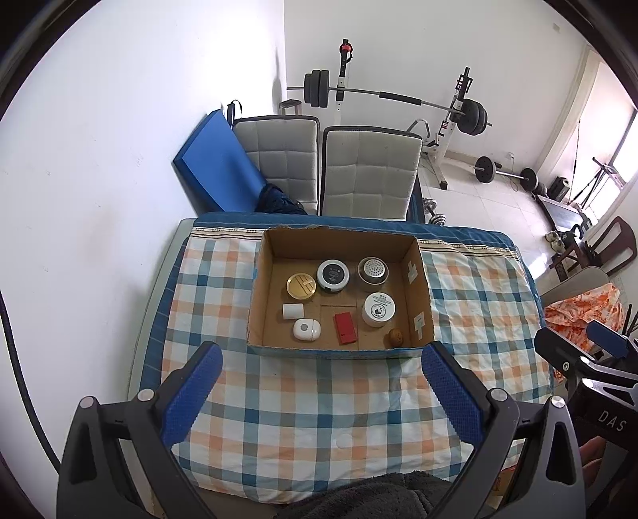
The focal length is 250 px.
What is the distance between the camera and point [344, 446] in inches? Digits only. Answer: 15.0
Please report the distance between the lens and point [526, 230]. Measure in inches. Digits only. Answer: 68.0
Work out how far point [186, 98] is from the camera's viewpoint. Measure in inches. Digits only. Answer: 21.6
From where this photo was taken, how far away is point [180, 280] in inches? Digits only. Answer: 21.5
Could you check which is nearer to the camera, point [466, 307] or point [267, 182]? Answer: point [466, 307]
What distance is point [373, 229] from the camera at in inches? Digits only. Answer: 25.5
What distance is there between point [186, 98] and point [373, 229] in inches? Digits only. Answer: 28.6
